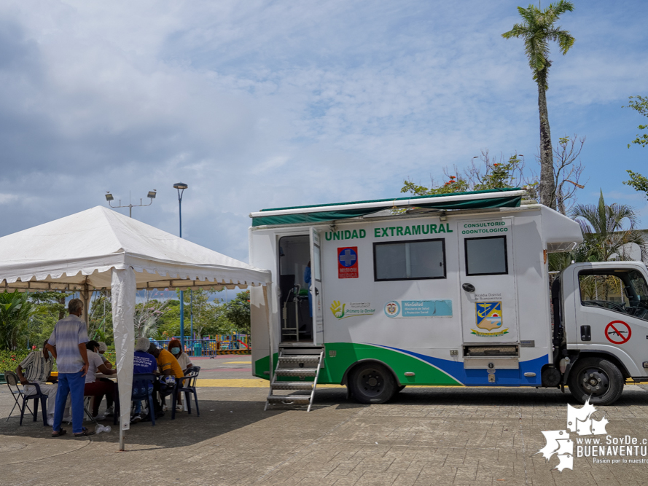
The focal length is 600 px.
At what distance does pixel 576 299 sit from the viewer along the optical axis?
9.55 meters

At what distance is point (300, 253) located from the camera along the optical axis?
12.6 m

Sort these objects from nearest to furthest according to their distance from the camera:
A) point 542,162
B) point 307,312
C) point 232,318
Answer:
point 307,312, point 542,162, point 232,318

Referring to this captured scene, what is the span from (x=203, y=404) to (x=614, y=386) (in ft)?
22.8

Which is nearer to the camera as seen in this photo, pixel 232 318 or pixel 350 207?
pixel 350 207

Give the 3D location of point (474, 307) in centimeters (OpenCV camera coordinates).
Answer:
(240, 102, 966)

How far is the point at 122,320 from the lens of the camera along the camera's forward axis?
279 inches

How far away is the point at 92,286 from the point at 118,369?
548cm

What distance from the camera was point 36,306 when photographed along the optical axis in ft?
69.0

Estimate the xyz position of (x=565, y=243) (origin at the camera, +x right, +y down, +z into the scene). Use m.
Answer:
(3.85, 0.00, 9.71)

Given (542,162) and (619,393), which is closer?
(619,393)

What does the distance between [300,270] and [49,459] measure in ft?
21.9

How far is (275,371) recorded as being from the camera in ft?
33.8

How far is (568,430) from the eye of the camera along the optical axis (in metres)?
7.66

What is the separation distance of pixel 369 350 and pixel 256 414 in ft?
7.01

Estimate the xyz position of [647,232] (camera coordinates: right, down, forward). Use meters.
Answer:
(14.57, -0.49, 27.40)

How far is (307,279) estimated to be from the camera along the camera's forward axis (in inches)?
435

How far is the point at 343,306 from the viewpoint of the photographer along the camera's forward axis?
10380 mm

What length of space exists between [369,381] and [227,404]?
2733 mm

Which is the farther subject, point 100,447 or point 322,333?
point 322,333

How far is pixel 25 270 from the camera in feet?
24.9

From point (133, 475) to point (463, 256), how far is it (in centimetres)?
605

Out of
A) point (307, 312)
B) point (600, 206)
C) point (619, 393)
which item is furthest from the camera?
point (600, 206)
